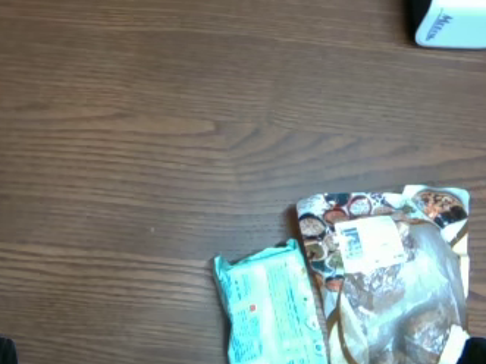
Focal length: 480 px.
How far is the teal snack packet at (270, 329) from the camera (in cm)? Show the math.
Real size ≈ 6.7 cm
Edges: (231, 339), (316, 318)
Apparent size = √((316 − 231)² + (339 − 318)²) = 88 px
Distance = focal length × real size ÷ apparent size = 480 × 6.7 ÷ 88 = 36.5 cm
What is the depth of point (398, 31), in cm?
46.4
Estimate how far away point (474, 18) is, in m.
0.420
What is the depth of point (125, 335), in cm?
37.6
